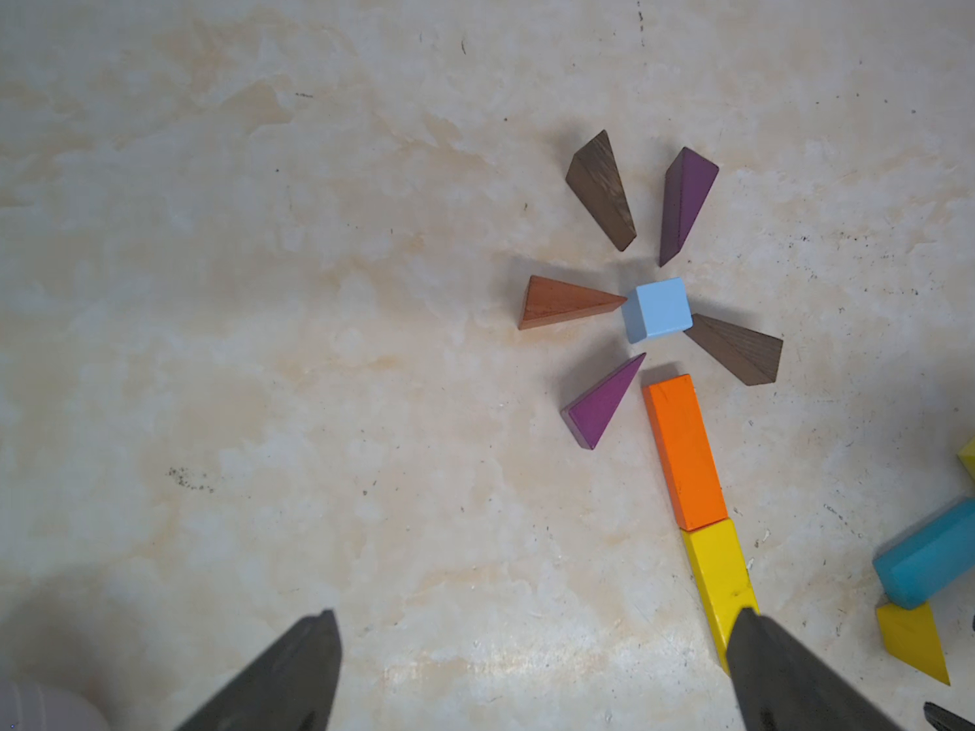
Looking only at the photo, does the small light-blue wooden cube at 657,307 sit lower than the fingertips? no
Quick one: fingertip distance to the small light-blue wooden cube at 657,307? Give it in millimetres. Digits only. 205
